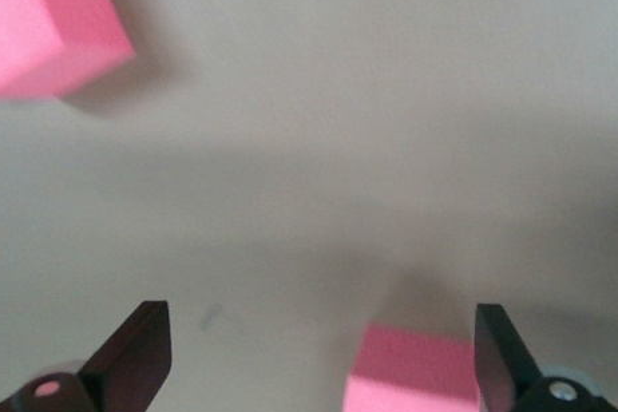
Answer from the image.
I'm aiming for the pink-red block near (22,14): left or right from here? Answer: Hmm, left.
How far is the pink-red block near (22,14) in front of your fingers, counting only the direction they point? Answer: 9.0 cm ahead.
As viewed from the wrist camera, by how much is the pink-red block near (22,14) above or below the gripper's line? Answer: The pink-red block near (22,14) is 11.3 cm up.
